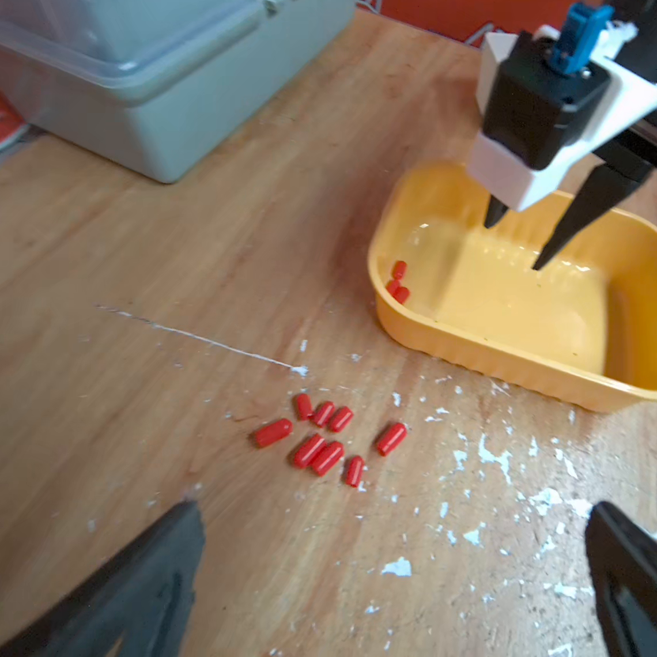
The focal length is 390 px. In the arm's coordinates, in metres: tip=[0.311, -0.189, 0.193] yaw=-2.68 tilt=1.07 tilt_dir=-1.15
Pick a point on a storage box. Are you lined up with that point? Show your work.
Storage box: at (138, 57)
Going straight down, the gripper lands at: (363, 558)
Error right in the picture ~ -0.183 m
Error up in the picture ~ 0.290 m
Picture right, in the arm's axes = (cos(yaw), sin(yaw)) = (cos(-2.68), sin(-2.68)) = (-0.895, -0.445)
Picture up, in the arm's axes = (-sin(yaw), cos(yaw)) = (0.445, -0.895)
Move = error right * picture right + error up * picture up = -0.183 * (-0.895, -0.445) + 0.290 * (0.445, -0.895) = (0.293, -0.178) m
Target = tip + move = (0.311, -0.189) + (0.293, -0.178) = (0.604, -0.367) m
Distance to move = sqrt(0.293**2 + (-0.178)**2) = 0.343 m
Lined up (within 0.02 m)? 0.343 >= 0.02, so no
